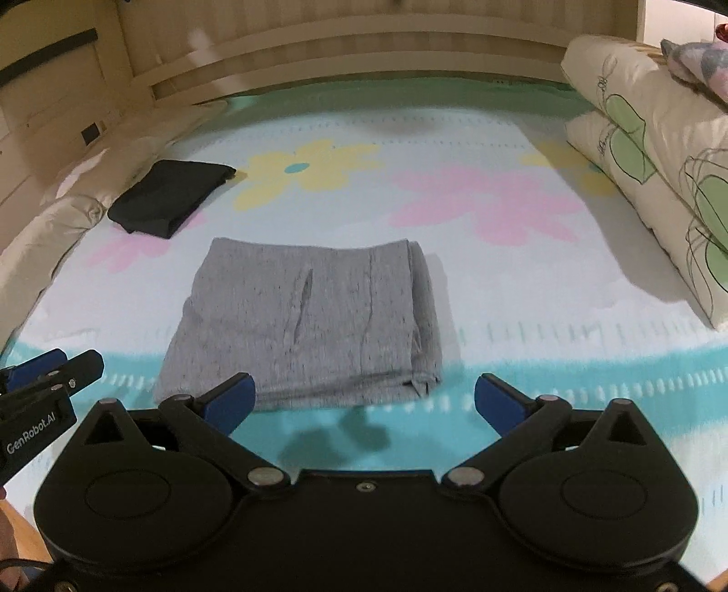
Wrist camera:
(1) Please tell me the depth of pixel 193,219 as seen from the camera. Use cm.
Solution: approx. 56.0 centimetres
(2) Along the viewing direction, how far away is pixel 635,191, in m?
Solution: approx. 0.433 metres
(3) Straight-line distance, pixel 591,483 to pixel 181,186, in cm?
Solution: approx. 74.7 centimetres
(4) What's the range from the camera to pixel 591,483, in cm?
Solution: approx. 4.8 centimetres
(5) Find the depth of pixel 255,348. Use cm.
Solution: approx. 34.0 centimetres
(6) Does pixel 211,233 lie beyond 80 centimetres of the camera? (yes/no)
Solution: no
